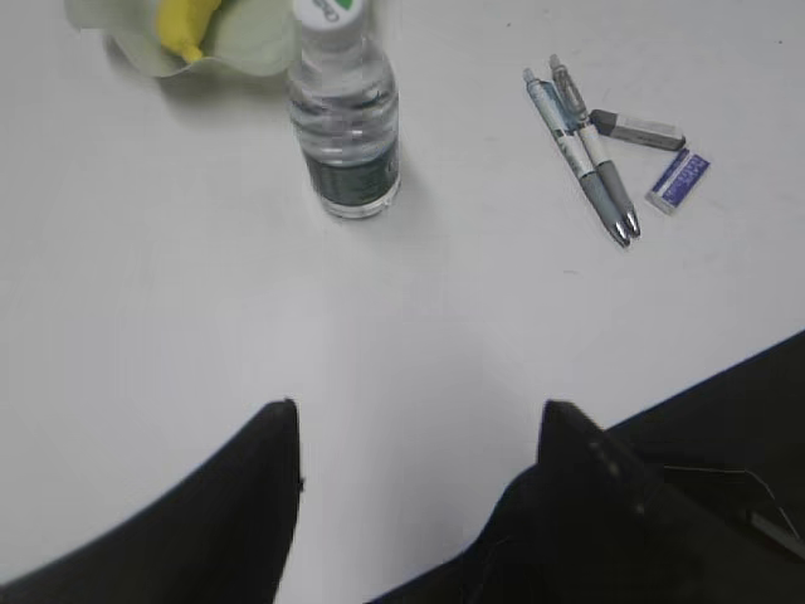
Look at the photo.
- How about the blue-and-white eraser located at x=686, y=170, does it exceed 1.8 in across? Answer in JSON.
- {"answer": false}
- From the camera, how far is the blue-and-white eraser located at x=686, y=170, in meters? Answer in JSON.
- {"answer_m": 0.414}
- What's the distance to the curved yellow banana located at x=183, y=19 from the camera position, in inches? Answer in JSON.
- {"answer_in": 16.4}
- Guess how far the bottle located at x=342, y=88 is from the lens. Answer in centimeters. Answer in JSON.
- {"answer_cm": 28.5}
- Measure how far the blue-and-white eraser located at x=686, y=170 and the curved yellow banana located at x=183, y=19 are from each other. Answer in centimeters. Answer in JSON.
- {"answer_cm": 35.0}
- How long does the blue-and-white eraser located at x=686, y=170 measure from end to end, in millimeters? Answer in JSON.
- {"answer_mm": 44}
